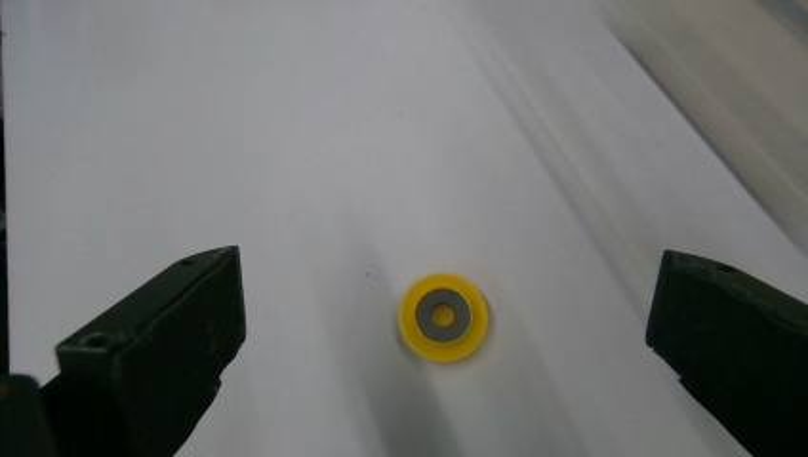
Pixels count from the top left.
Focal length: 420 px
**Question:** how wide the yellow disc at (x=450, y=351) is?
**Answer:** Something like 2.9 centimeters.

